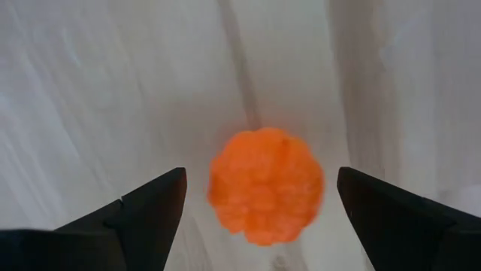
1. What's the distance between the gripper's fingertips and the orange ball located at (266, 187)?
0.017m
